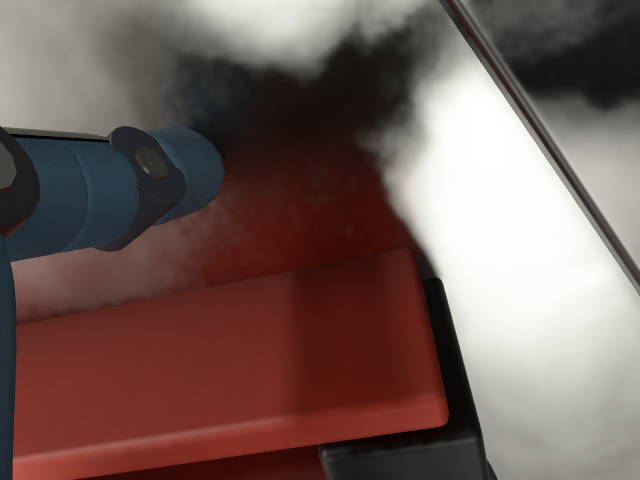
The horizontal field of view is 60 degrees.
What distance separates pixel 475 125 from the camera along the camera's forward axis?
120 mm

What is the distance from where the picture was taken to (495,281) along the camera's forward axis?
140mm

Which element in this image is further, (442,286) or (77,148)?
(442,286)

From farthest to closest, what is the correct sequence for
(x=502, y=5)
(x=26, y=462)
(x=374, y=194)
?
(x=374, y=194), (x=26, y=462), (x=502, y=5)

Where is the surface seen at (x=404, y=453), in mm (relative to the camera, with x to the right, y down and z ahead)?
(15, 38, 100)

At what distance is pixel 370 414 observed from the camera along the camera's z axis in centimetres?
9.5

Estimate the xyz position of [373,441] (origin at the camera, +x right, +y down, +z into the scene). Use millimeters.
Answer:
(10, 36, 101)

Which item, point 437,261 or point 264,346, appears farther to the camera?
point 437,261

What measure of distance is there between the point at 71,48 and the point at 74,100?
1.1 cm

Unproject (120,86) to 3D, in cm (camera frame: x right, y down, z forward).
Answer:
(-4.3, -3.3, 12.0)

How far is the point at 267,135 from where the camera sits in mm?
124

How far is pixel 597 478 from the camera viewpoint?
0.18m

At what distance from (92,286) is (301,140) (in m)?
0.07

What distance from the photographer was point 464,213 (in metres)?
0.13

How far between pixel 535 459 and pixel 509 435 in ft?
0.05

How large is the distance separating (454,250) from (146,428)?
0.08 metres

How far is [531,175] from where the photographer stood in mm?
125

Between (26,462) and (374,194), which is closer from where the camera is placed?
(26,462)

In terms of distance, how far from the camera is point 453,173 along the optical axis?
12.6 cm

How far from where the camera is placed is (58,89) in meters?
0.12

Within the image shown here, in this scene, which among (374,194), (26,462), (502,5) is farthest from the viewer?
(374,194)

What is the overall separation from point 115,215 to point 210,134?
1.71 inches

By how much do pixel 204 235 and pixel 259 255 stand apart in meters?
0.01
